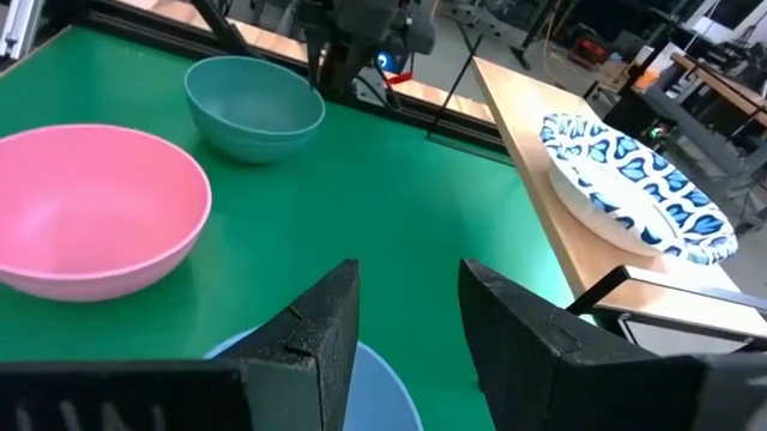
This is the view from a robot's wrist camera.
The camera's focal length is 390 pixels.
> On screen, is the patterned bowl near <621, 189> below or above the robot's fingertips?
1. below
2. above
2
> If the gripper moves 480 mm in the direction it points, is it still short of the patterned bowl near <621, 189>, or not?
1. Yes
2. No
2
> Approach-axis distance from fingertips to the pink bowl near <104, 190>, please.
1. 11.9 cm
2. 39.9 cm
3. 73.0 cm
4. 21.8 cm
4
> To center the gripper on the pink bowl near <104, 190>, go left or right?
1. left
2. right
1
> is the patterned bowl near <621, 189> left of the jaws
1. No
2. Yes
1
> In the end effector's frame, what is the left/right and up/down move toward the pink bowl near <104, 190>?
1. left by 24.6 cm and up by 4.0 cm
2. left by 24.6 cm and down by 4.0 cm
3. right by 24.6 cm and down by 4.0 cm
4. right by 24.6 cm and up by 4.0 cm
2
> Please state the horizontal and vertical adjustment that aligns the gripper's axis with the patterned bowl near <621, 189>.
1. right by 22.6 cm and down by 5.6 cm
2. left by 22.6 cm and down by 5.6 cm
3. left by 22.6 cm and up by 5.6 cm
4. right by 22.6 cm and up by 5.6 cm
1
